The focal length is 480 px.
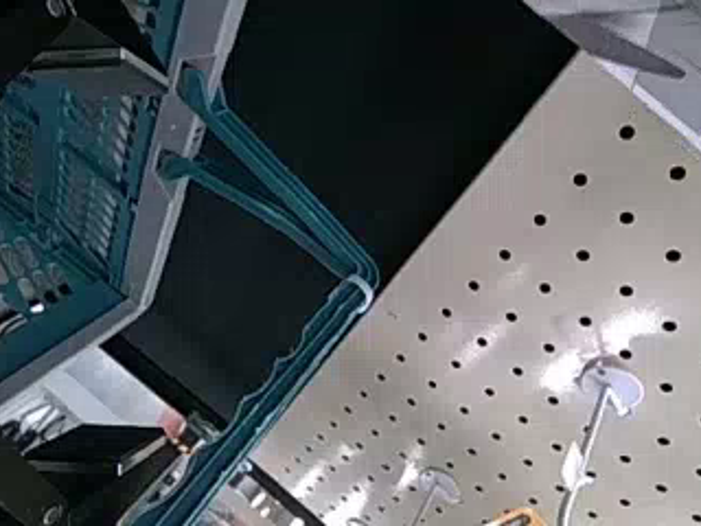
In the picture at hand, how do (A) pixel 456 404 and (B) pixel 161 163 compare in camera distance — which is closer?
(B) pixel 161 163

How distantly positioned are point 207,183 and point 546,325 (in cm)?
20.1

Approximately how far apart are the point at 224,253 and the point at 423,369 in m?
0.211

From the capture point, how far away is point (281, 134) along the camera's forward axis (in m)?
0.337

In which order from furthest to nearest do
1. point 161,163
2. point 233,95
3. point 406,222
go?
point 233,95
point 406,222
point 161,163

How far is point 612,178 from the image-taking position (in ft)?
0.696

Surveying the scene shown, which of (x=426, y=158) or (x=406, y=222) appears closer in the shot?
(x=426, y=158)

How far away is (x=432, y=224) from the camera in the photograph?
0.305 m

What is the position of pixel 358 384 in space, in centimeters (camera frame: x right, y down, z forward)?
(0.7, 9.5, 37.1)

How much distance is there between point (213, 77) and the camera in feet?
0.714

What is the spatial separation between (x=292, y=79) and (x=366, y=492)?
0.359 m

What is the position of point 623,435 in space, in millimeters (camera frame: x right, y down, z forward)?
(167, 106, 275)

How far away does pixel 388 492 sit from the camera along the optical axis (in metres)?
0.422

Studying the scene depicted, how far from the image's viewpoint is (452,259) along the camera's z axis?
0.908ft

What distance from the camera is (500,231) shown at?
25.3 cm

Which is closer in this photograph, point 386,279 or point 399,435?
point 386,279

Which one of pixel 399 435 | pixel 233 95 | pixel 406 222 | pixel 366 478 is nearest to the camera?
pixel 406 222

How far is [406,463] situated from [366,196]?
0.225 meters

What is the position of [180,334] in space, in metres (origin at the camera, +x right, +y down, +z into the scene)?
(-0.183, 0.078, 0.533)

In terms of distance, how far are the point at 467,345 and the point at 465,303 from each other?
3.2 centimetres

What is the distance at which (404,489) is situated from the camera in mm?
410

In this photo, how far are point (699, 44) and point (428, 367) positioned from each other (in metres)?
0.247

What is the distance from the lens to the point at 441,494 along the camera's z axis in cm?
37.9
